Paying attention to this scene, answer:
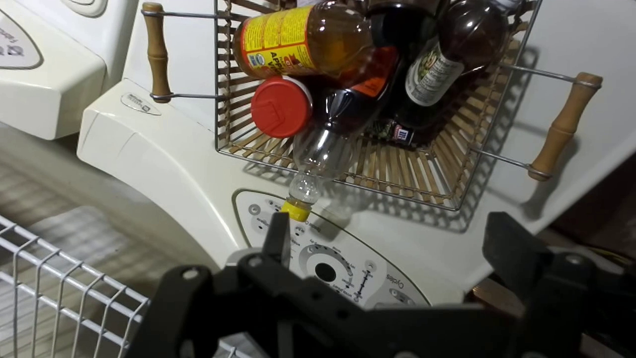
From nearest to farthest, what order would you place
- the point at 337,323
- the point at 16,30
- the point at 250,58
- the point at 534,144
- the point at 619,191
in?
the point at 337,323, the point at 250,58, the point at 534,144, the point at 16,30, the point at 619,191

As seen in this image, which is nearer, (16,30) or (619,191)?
(16,30)

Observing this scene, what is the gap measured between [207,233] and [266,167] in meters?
0.137

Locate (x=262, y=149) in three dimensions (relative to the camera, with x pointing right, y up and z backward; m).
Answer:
(-0.082, 0.046, -0.522)

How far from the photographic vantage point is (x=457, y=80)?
16.59 inches

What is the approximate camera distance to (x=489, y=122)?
406 millimetres

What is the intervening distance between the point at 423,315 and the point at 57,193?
918 millimetres

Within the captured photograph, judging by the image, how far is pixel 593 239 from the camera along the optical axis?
4.992ft

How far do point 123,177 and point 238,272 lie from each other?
558 millimetres

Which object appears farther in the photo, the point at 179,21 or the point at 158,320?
the point at 179,21

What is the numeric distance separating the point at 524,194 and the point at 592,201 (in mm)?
1228

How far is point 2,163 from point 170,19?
0.559 m

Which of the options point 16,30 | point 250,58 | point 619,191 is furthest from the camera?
point 619,191

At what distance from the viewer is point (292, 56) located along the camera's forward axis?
1.242 feet

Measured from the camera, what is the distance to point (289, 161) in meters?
0.485

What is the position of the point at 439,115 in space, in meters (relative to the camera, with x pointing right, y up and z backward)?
(0.145, 0.080, -0.442)

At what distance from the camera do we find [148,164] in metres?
0.560

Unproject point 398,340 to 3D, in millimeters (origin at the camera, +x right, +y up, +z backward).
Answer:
(16, -32, -73)

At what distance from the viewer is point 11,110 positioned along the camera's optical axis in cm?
55.2

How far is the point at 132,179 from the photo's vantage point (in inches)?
22.99

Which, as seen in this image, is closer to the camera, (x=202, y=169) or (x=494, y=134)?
(x=494, y=134)

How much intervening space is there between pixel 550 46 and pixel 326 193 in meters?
0.360

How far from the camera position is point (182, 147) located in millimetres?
558
